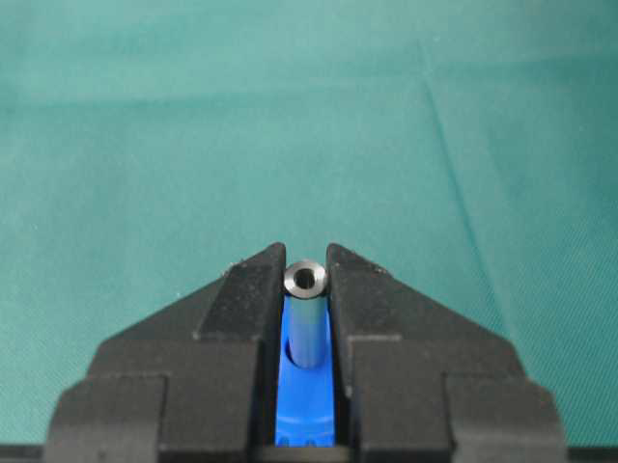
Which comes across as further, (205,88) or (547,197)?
(205,88)

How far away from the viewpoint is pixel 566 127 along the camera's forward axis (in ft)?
1.022

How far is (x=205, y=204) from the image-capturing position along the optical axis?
28.7cm

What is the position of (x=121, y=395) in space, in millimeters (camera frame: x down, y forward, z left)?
(20, 80, 24)

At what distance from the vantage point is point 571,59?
1.104ft

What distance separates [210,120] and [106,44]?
8.2 cm

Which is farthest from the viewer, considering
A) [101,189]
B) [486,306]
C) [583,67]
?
[583,67]

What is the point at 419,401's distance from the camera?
8.0 cm

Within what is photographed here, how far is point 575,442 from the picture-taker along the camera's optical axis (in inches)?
9.07

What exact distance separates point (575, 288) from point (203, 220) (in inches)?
6.45

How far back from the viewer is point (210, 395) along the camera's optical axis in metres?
0.081

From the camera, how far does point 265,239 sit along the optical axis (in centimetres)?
27.8

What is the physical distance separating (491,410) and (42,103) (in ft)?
0.990

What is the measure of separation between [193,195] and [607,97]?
21.6cm

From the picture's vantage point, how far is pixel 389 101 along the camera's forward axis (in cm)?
32.0

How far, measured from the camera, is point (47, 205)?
287 mm

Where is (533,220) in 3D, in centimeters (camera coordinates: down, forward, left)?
(-0.9, 28.3, -10.3)

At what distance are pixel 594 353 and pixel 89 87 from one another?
270mm

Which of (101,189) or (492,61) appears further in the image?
(492,61)

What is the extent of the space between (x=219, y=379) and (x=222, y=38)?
0.961ft

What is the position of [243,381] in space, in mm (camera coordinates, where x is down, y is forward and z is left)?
(20, 89, 9)

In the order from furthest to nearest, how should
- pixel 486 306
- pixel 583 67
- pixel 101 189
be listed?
pixel 583 67
pixel 101 189
pixel 486 306

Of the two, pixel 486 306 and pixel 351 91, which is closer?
pixel 486 306
